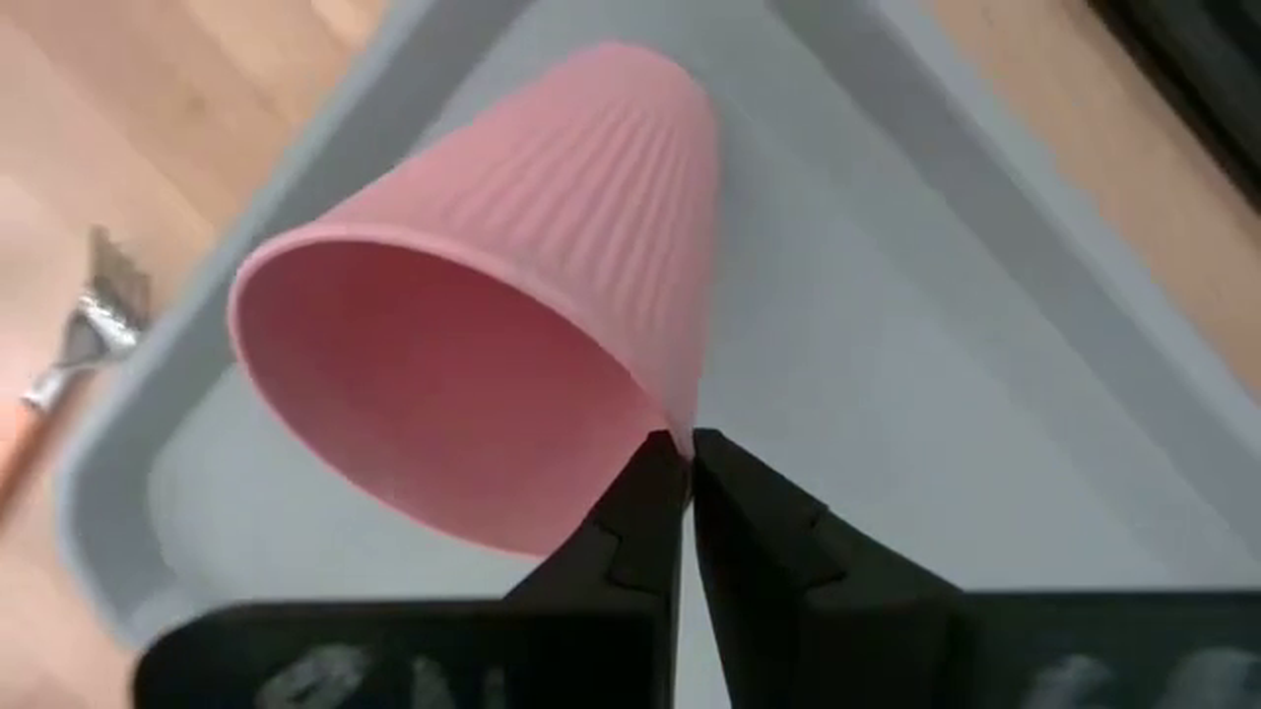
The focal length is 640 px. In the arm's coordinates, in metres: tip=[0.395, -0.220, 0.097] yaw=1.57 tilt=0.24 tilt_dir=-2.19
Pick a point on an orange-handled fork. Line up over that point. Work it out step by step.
Orange-handled fork: at (107, 323)
Spot straight below the gripper: (722, 351)
Gap right in the picture ~ -0.230 m
Gap up in the picture ~ 0.001 m
Picture right, in the arm's axes = (cos(yaw), sin(yaw)) = (cos(1.57), sin(1.57)) = (0.001, 1.000)
Picture up, in the arm's axes = (-sin(yaw), cos(yaw)) = (-1.000, 0.001)
Move = gap right * picture right + gap up * picture up = -0.230 * (0.001, 1.000) + 0.001 * (-1.000, 0.001) = (-0.001, -0.230) m
Goal = tip + move = (0.395, -0.220) + (-0.001, -0.230) = (0.394, -0.450) m
Distance to move = sqrt((-0.001)**2 + (-0.230)**2) = 0.230 m
Lined up already (within 0.02 m)? 0.230 >= 0.02, so no
